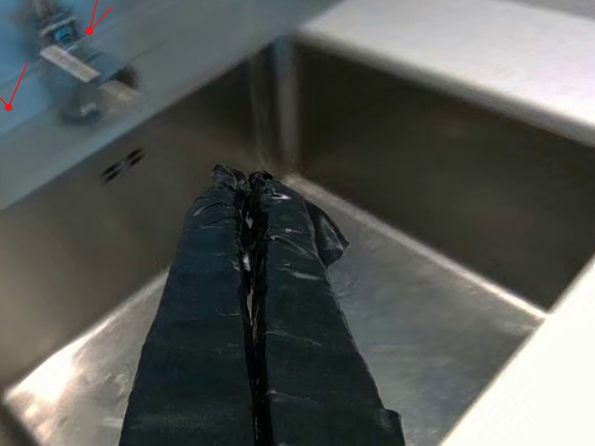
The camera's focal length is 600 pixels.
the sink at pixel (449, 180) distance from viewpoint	65.6 centimetres
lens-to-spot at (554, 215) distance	59.5 centimetres
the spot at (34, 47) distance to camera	56.2 centimetres
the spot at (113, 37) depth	62.4 centimetres
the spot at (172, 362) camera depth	8.4 centimetres
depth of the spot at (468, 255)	68.9 centimetres
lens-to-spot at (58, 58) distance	50.6 centimetres
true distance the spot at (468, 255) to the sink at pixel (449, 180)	9.0 centimetres
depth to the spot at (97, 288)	63.5 centimetres
